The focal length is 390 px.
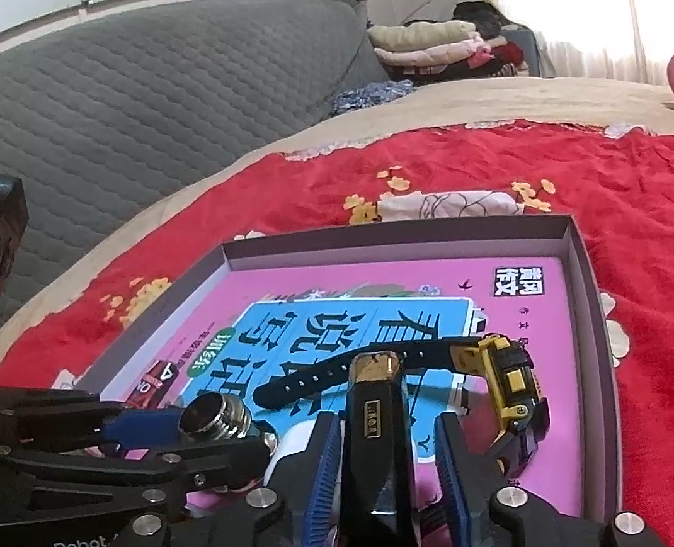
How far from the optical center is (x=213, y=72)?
0.99 m

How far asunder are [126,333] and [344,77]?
148.9 centimetres

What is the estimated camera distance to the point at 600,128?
49.1cm

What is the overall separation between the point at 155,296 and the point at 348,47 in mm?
1534

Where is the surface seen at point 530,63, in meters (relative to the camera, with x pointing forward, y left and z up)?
(2.040, -1.178, 1.422)

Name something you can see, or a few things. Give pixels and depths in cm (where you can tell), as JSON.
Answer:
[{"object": "grey tray", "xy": [584, 294], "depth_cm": 17.1}, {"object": "black strap", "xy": [334, 371], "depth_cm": 17.9}, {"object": "ring", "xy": [218, 417]}, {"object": "grey headboard", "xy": [146, 99], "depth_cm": 82.9}]

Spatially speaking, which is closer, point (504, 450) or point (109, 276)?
point (504, 450)

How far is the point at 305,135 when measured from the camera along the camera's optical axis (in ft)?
3.37

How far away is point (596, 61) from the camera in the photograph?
189.0cm

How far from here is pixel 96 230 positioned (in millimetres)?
731

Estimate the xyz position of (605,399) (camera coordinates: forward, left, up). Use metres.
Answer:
(0.111, -0.096, -0.044)

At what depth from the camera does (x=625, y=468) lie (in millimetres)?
104

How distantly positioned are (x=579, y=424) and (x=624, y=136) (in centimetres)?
48.0

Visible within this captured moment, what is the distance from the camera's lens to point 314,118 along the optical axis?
4.336ft

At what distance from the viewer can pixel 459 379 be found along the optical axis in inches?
6.82

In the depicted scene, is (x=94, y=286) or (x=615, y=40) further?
(x=615, y=40)

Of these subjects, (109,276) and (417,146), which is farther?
(417,146)

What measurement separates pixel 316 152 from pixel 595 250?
573 mm
